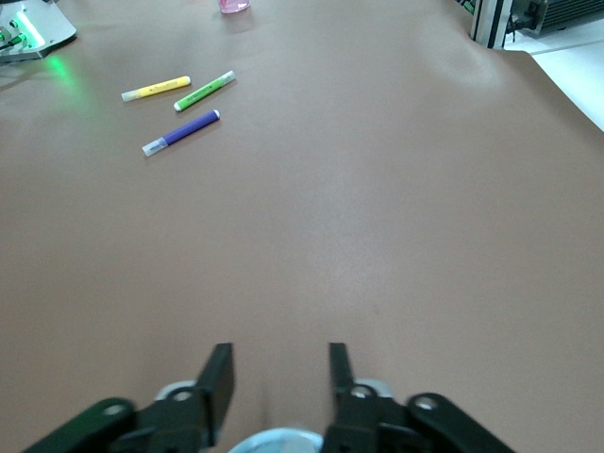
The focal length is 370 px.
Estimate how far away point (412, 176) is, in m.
0.43
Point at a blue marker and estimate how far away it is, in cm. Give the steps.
Pixel: (212, 115)
Endpoints: (144, 152), (218, 113)
Span in pixels = √((218 - 144)² + (152 - 113)²) = 84 px
Physical span ≈ 12.8 cm
Distance from the camera = focal length · physical span / span in pixels = 370 · 12.8 / 84 = 56.4 cm
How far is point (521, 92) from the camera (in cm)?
51.0
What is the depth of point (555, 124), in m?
0.45
